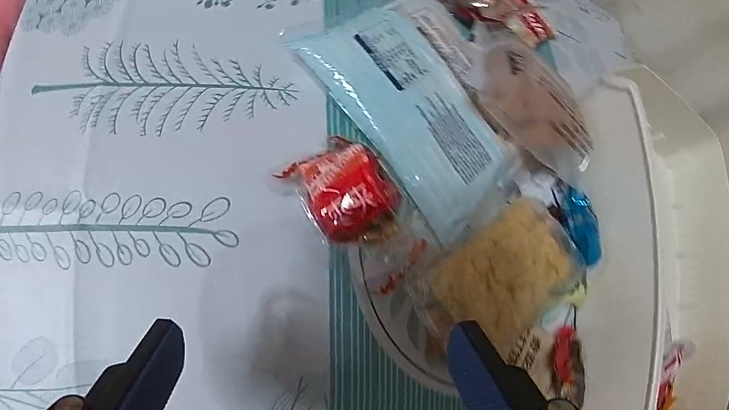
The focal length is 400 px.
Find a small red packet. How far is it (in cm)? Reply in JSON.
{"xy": [351, 198], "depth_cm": 19.0}
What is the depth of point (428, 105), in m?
0.220
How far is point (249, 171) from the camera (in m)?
0.210
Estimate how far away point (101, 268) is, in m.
0.181
